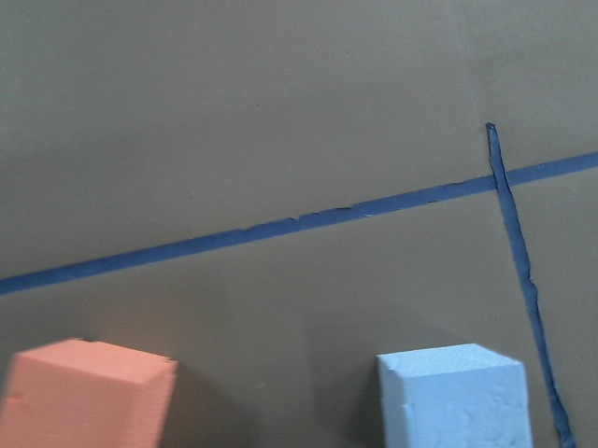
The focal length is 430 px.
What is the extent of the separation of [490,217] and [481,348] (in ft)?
0.273

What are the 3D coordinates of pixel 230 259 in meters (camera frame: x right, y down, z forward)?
(-0.042, 0.021, 0.266)

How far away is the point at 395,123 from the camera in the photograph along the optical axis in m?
0.280

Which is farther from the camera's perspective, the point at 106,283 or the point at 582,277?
the point at 582,277

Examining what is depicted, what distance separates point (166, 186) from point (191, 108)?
52 mm

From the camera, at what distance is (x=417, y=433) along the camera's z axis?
0.672 ft

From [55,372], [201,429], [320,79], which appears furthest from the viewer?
[320,79]

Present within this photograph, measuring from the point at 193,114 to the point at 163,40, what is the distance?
2.08 inches

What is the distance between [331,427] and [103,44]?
27.8cm

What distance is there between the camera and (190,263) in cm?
26.4

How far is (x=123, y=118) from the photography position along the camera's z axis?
0.891 ft

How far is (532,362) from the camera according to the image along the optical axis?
0.887 feet

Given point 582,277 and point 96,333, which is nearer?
point 96,333

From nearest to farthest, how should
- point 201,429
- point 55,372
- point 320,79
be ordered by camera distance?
point 55,372 → point 201,429 → point 320,79

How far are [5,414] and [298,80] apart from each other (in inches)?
9.43

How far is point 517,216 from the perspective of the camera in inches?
11.01

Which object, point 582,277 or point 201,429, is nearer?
point 201,429

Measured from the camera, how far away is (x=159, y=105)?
0.273 m

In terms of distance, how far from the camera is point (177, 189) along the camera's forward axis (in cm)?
26.8

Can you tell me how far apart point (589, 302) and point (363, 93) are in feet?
0.648

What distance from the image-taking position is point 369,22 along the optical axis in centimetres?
28.4

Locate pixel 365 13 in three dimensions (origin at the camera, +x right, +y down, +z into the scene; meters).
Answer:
(0.044, -0.139, 0.284)

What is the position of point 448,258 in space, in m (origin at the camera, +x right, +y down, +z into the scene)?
(0.096, 0.021, 0.278)
